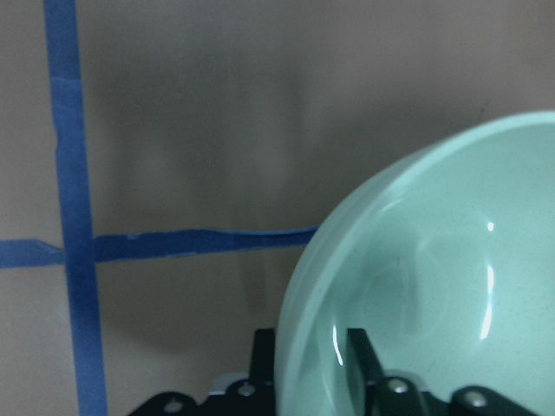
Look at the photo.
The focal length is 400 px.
Report the depth value at point 279,239.
Options: 326 millimeters | 42 millimeters | 165 millimeters | 83 millimeters
Answer:
165 millimeters
So how far away from us is point 537,104 in this picture?
Options: 95 millimeters | 190 millimeters
Answer:
190 millimeters
Find the distance between point 131,357 and the camera.
Options: 154 millimeters | 269 millimeters | 468 millimeters | 89 millimeters
Answer:
154 millimeters
i need the depth for point 40,273
Options: 144 millimeters | 269 millimeters
Answer:
144 millimeters
Camera distance of point 215,317?
Options: 161 millimeters | 328 millimeters | 668 millimeters | 1359 millimeters
Answer:
161 millimeters
